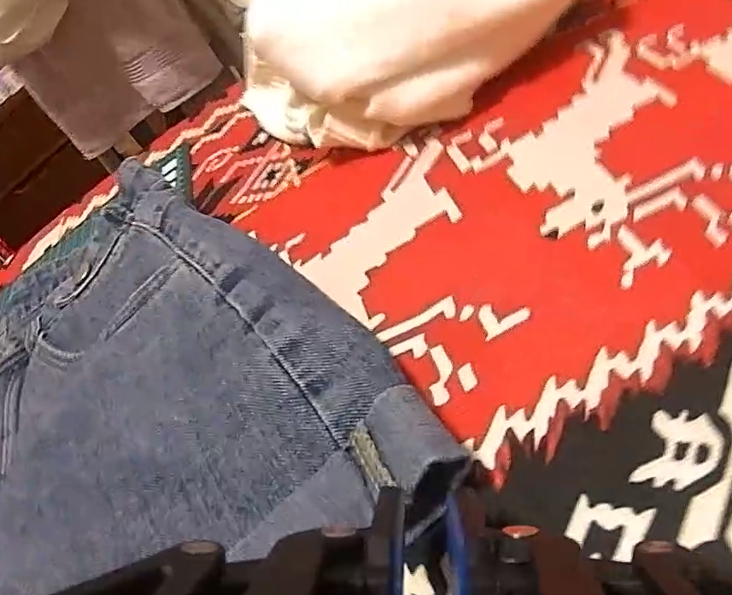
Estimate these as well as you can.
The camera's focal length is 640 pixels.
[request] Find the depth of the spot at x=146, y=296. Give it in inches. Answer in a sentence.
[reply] The camera sees the spot at x=146, y=296 at a depth of 12.6 in.
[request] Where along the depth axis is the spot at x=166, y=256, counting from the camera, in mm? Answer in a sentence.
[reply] The spot at x=166, y=256 lies at roughly 341 mm from the camera.
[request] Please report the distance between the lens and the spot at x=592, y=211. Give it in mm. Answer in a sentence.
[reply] The spot at x=592, y=211 appears at a camera distance of 234 mm.
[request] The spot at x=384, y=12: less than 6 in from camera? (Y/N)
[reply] N
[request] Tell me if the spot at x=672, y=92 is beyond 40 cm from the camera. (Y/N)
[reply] N
